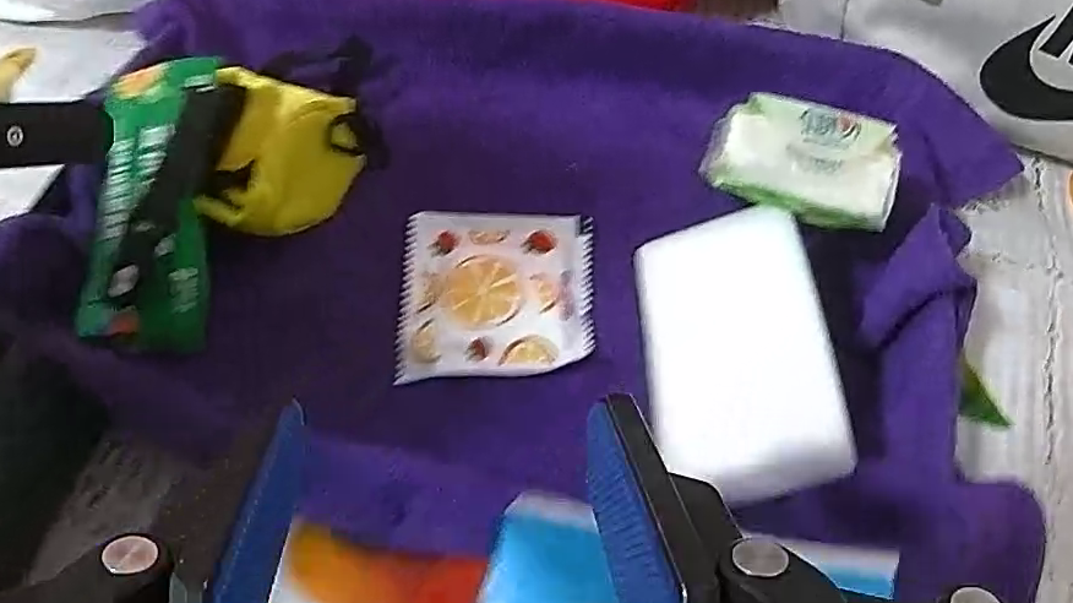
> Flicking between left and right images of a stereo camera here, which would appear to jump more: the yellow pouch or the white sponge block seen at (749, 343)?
the white sponge block
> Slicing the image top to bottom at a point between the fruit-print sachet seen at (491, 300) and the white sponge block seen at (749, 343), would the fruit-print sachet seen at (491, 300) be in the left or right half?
left
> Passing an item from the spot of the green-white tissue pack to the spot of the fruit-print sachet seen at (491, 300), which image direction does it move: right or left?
left
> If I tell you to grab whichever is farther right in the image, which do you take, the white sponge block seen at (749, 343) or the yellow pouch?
the white sponge block
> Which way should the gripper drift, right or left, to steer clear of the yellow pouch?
right
